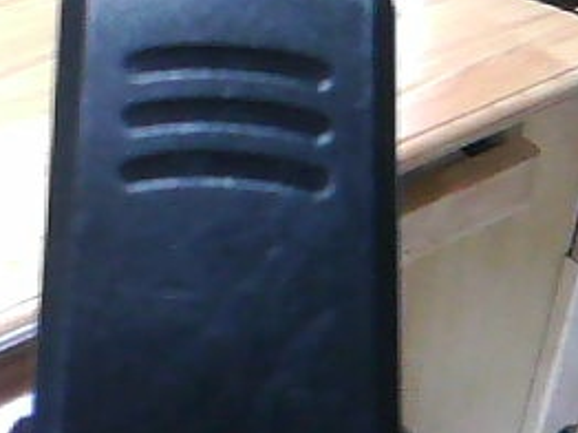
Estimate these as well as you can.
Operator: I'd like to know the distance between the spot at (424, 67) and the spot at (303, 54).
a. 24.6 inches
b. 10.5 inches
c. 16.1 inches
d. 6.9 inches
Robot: a
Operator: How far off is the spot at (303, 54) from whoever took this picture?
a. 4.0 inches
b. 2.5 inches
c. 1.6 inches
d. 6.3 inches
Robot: a
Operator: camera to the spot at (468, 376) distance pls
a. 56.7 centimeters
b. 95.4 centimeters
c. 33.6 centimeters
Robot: b
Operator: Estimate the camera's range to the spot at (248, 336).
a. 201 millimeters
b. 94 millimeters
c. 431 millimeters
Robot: b
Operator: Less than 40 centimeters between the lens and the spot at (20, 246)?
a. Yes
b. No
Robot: b
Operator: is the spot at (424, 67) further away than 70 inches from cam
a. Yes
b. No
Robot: b
